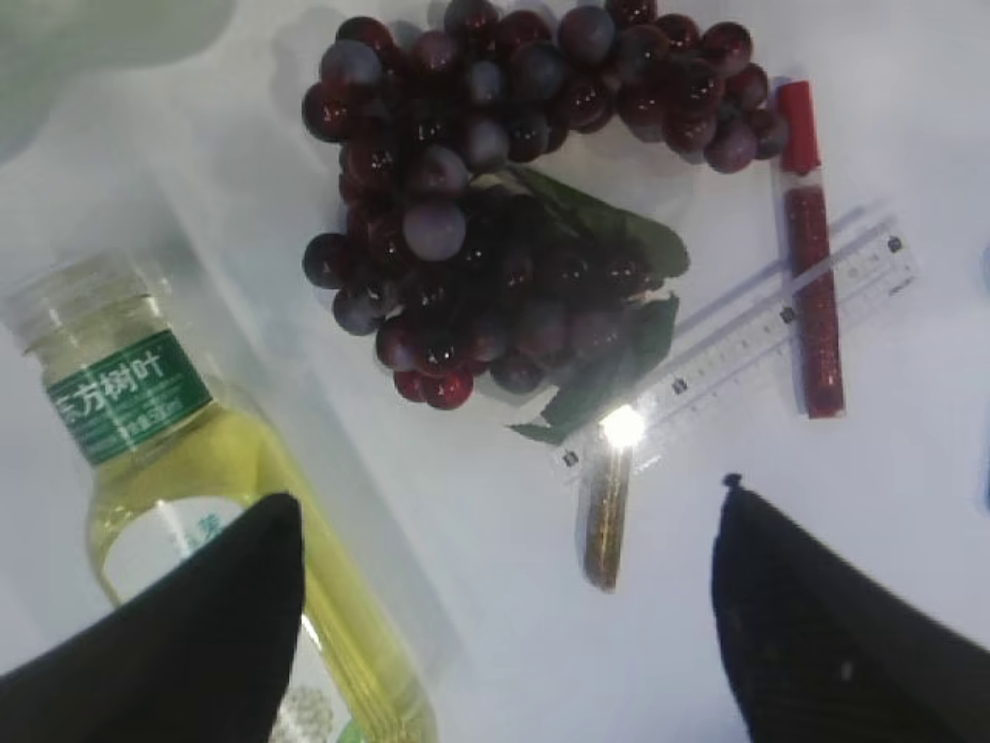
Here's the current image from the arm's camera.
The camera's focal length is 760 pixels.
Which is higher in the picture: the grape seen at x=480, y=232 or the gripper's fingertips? the grape seen at x=480, y=232
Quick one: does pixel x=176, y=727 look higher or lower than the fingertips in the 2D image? lower
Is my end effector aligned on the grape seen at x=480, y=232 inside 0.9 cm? no
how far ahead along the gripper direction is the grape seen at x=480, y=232 5.1 in
